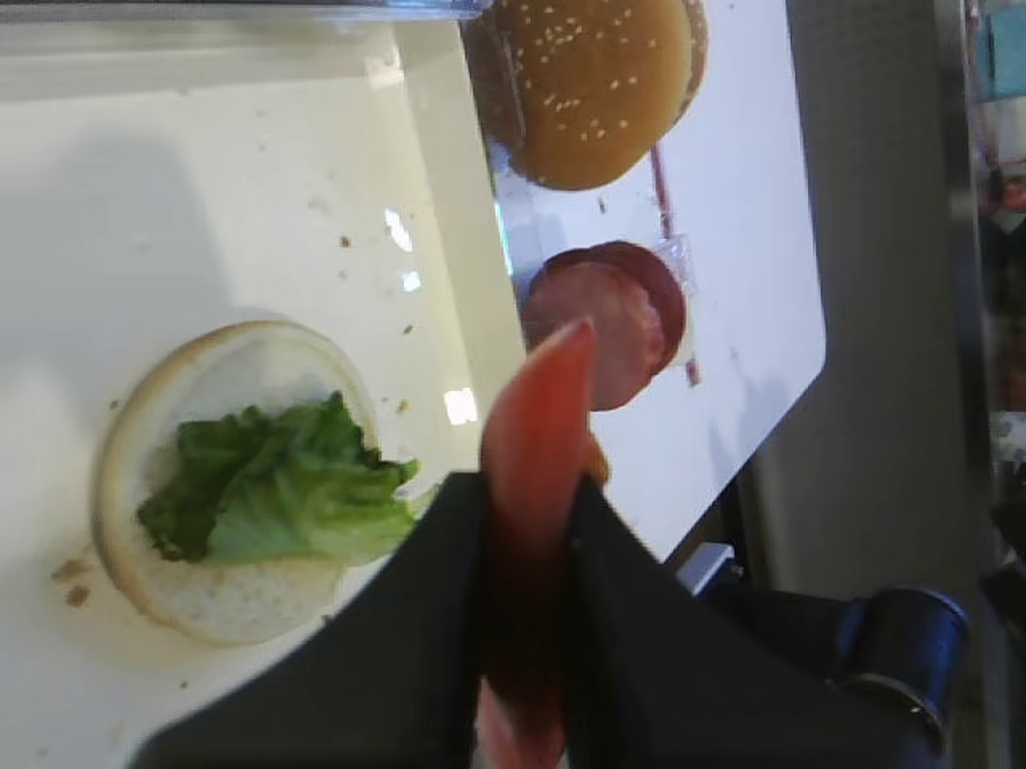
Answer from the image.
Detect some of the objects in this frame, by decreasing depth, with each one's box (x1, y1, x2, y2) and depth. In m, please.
1. white tray: [497, 0, 826, 559]; 0.545 m
2. red meat slice: [524, 242, 686, 410]; 0.299 m
3. sesame burger bun: [467, 0, 707, 191]; 0.283 m
4. sesame burger bun: [93, 322, 375, 646]; 0.228 m
5. white tray: [0, 22, 523, 769]; 0.218 m
6. green lettuce leaf: [139, 394, 417, 566]; 0.204 m

